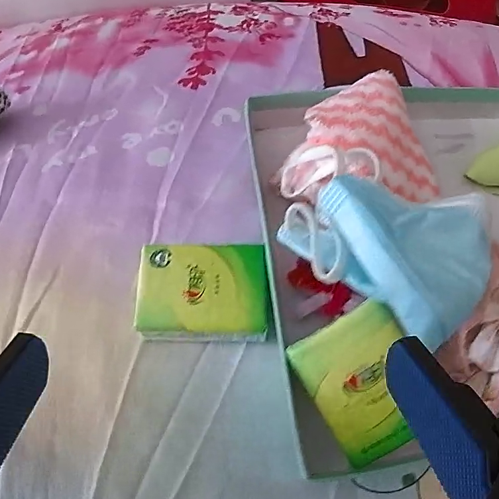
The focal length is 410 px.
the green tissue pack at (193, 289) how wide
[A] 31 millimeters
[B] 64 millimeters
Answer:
B
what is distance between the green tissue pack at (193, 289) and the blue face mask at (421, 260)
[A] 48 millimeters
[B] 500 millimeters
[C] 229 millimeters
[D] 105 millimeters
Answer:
D
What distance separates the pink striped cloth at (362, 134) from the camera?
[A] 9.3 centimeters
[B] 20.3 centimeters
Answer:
B
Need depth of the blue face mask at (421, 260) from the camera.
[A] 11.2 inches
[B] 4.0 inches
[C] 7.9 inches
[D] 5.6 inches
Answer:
D
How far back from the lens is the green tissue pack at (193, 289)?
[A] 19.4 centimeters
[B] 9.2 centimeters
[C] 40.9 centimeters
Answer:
A
